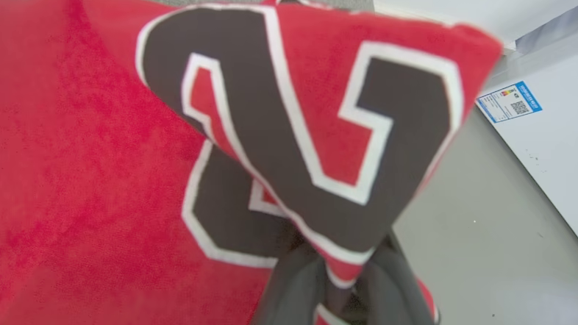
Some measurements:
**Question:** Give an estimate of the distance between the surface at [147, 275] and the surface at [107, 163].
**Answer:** 2.0 inches.

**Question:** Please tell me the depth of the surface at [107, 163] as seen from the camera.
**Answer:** 6.4 inches.

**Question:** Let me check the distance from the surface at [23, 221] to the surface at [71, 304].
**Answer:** 1.6 inches.

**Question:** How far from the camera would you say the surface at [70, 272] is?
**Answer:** 6.2 inches.

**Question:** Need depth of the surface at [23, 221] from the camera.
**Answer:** 6.3 inches.

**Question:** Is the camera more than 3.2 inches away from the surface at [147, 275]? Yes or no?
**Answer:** Yes.

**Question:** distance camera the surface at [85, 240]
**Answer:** 6.3 inches.

